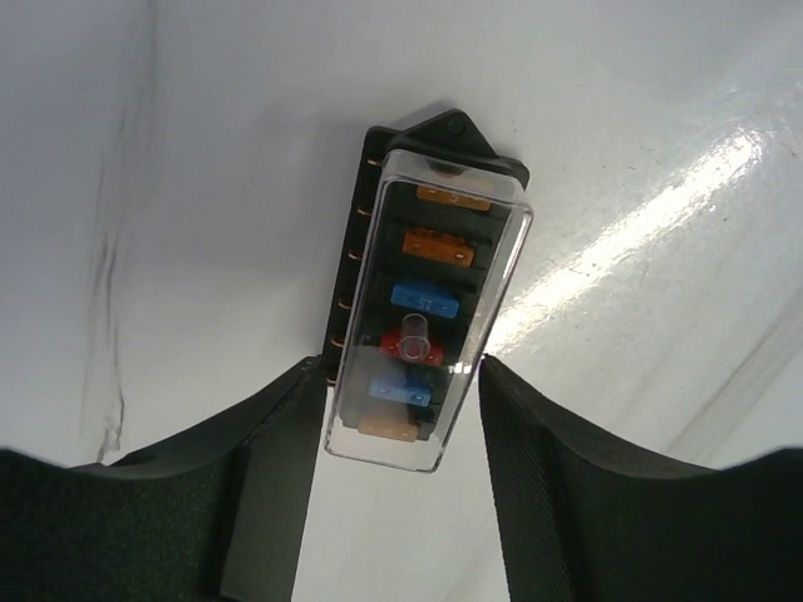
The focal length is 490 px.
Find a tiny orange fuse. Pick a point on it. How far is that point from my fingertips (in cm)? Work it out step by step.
Where the fingertips would meet: pixel (380, 362), depth ≈ 15.0 cm
Tiny orange fuse: pixel (424, 243), depth ≈ 13.1 cm
Ahead = object depth - fingertip depth = 13.1 - 15.0 = -1.9 cm
Right of the fingertips ≈ 1.2 cm
Down from the fingertips ≈ -3.4 cm
Straight-line distance = sqrt(ahead^2 + right^2 + down^2) = sqrt((-1.9)^2 + 1.2^2 + (-3.4)^2) = 4.1 cm
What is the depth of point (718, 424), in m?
0.208
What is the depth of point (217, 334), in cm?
18.4
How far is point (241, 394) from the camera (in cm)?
19.6
